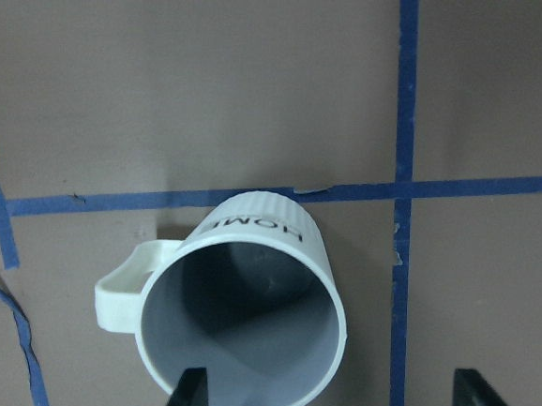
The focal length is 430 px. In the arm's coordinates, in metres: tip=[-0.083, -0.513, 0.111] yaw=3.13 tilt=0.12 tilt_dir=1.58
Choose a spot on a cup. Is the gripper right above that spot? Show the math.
Cup: at (236, 300)
Spot straight below the gripper: (325, 359)
Offset right in the image ≈ -0.048 m
Offset up in the image ≈ -0.012 m, after correcting for the viewing angle (in raw pixels, the point is above the landing spot)
Image right, in the arm's axes = (cos(yaw), sin(yaw)) = (cos(3.13), sin(3.13)) = (-1.000, 0.012)
Image up, in the arm's axes = (-sin(yaw), cos(yaw)) = (-0.012, -1.000)
Move = offset right × image right + offset up × image up = -0.048 × (-1.000, 0.012) + (-0.012) × (-0.012, -1.000) = (0.048, 0.011) m
Goal = tip + move = (-0.083, -0.513) + (0.048, 0.011) = (-0.035, -0.502) m
Distance to move = √(0.048² + 0.011²) = 0.049 m
Lined up (within 0.02 m)? 0.049 ≥ 0.02, so no
